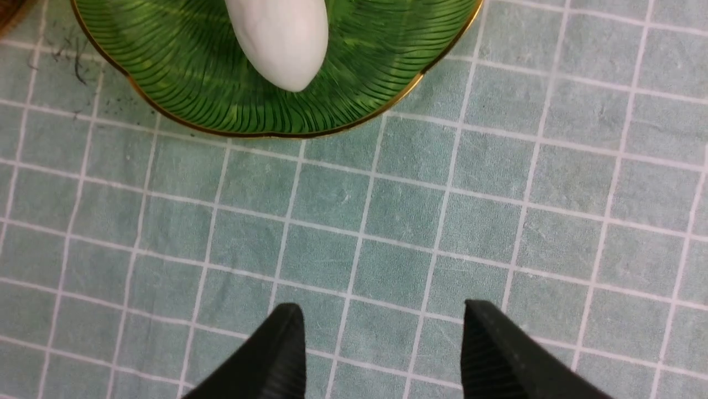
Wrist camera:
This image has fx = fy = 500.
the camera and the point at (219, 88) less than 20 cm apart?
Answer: No.
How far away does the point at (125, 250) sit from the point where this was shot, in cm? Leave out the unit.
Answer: 33.4
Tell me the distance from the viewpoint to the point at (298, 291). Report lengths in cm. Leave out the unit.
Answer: 32.4
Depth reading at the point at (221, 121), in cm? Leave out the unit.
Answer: 30.1
